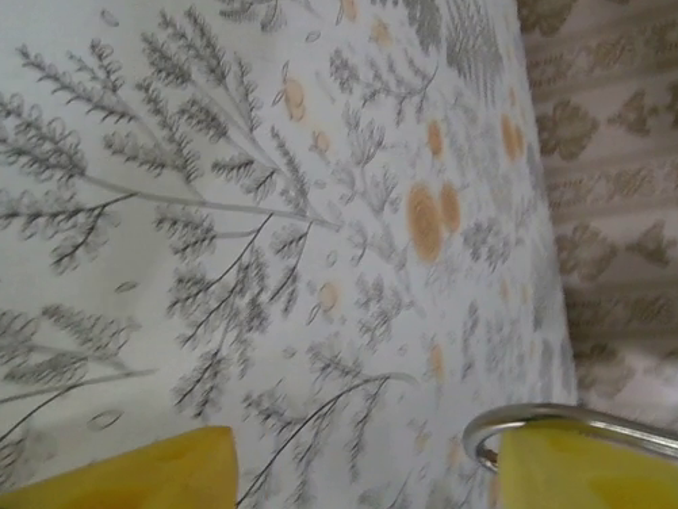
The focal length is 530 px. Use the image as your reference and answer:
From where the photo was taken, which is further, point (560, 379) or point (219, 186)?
point (560, 379)

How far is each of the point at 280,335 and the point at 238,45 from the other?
0.087 m

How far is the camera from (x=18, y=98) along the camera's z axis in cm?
10.0

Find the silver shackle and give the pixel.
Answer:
(569, 418)

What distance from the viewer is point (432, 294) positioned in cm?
25.6

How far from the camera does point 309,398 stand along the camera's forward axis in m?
0.165

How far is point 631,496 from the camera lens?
0.231 ft

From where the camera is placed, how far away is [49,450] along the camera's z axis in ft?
0.319

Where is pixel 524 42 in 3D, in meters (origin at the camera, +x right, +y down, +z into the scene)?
(0.213, -0.243, 0.596)

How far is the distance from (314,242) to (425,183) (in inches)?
4.28

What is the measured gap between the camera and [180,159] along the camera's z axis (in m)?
0.133

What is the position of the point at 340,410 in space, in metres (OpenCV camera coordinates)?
(0.001, 0.053, 0.178)

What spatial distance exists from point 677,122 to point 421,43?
38.9 centimetres

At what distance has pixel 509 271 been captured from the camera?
15.11 inches

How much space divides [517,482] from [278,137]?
4.82 inches

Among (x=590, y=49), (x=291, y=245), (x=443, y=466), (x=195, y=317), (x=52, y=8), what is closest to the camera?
(x=52, y=8)

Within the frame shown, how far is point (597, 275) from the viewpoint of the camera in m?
0.589
